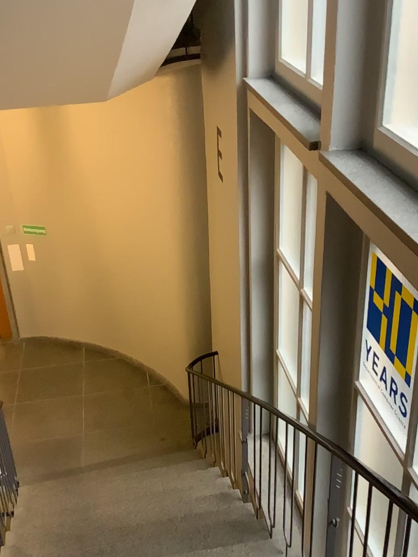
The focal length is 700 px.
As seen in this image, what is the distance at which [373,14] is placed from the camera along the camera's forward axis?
9.05ft

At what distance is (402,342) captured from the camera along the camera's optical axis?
2.77 meters

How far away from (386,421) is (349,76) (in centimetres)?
147

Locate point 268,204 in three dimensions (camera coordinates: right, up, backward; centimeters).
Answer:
(41, 51, -487)

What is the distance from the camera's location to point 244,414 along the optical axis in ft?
15.1

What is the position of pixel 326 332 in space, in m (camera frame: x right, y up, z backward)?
(0.60, -0.27, -3.48)

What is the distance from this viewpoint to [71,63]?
4.13m

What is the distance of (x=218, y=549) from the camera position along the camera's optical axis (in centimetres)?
387

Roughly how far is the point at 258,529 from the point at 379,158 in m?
2.49

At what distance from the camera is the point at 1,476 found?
4869mm

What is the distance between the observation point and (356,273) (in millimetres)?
3216

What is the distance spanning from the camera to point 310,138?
323 centimetres

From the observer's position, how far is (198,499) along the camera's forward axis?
192 inches

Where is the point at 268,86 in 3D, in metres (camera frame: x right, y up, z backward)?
(0.35, 1.13, -4.16)
